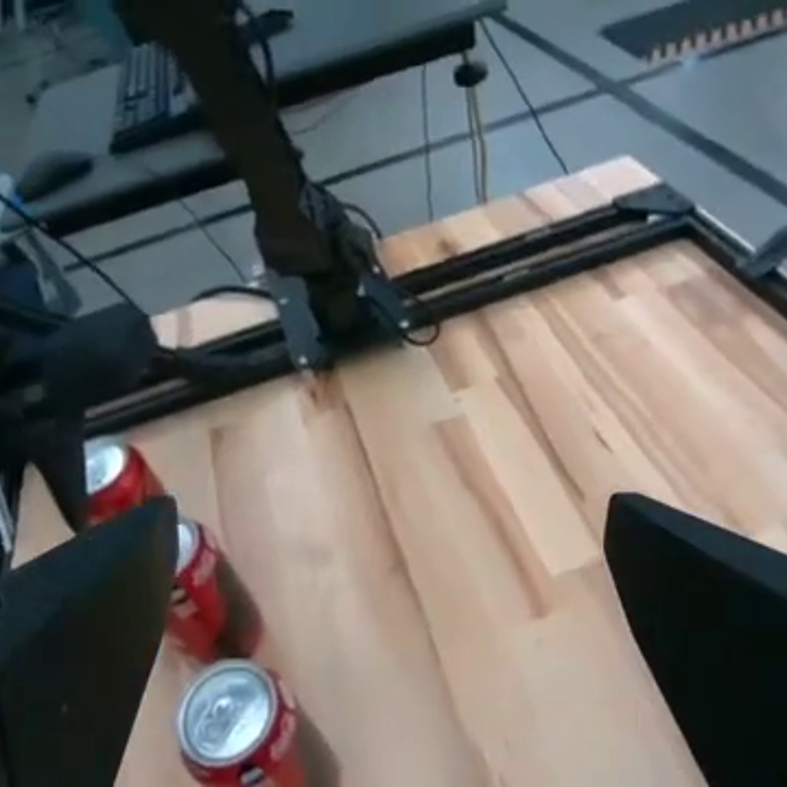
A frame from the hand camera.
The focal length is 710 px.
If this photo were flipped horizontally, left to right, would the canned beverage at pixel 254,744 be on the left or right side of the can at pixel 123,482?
Left.
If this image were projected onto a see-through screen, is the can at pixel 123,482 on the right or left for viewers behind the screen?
Right.
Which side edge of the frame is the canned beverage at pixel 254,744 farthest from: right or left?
Right.
